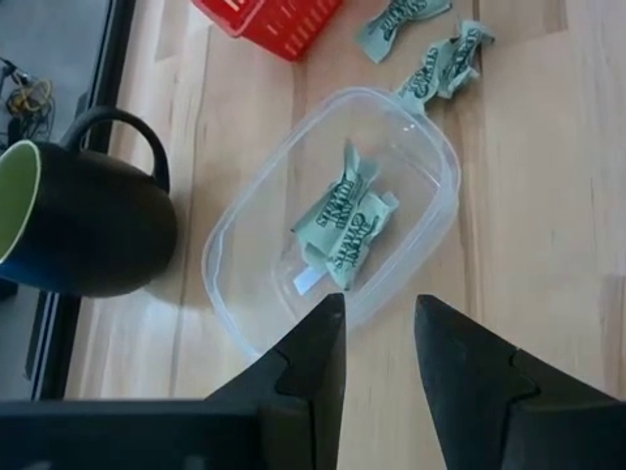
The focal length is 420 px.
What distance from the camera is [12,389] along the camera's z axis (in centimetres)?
209.7

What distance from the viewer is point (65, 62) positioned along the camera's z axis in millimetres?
2533

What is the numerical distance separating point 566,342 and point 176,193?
296mm

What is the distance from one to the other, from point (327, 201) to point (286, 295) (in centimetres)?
6.9

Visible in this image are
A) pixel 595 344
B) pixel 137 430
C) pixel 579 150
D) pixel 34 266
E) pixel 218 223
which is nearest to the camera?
pixel 137 430

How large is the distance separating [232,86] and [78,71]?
2532mm

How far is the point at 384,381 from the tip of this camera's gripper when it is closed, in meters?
0.127

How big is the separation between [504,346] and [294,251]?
0.205 m

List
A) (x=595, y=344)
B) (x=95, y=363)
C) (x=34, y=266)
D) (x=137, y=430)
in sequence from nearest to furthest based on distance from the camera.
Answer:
(x=137, y=430)
(x=595, y=344)
(x=34, y=266)
(x=95, y=363)

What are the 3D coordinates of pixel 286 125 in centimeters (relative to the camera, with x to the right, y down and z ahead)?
(-1.8, -7.7, 30.3)

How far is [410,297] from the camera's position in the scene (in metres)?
0.222

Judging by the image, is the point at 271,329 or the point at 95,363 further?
the point at 95,363

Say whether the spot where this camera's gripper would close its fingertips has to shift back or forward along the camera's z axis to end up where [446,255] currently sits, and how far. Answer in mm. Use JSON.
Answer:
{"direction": "forward", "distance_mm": 108}

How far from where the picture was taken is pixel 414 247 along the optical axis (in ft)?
0.731

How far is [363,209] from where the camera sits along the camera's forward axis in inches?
9.30

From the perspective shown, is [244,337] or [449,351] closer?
[449,351]

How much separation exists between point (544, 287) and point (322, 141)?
162 millimetres

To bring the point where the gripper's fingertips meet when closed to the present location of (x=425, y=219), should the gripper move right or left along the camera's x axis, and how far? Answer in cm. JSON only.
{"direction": "right", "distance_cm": 4.3}

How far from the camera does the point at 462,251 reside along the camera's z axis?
212mm

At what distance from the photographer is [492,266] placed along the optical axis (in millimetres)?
202

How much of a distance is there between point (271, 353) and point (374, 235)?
0.535 ft

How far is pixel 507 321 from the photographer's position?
0.630 ft

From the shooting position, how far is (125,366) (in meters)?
0.342

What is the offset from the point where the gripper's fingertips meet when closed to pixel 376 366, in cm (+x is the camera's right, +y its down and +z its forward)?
(1.6, 5.0, 11.6)

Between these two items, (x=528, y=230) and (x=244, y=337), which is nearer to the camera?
(x=528, y=230)

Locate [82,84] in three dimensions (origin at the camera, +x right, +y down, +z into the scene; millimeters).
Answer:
(-1241, -815, 2368)

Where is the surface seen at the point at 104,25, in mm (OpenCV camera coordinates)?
(-218, -220, 459)
